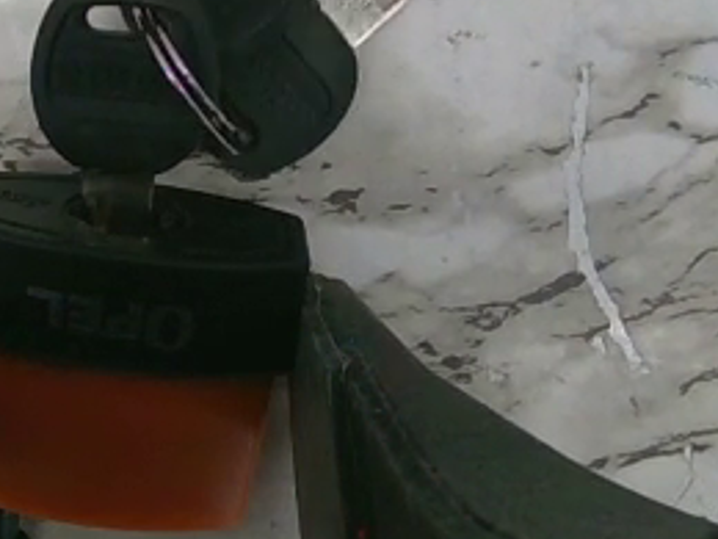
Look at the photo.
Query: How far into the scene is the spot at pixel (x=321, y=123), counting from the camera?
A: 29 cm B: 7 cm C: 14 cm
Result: C
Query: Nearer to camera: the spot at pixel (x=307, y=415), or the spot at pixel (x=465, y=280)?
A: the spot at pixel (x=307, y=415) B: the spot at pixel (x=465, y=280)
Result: A
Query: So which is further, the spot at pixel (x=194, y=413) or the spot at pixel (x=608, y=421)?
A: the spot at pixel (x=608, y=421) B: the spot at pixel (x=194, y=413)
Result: A
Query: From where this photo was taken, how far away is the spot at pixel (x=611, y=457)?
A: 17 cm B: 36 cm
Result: A
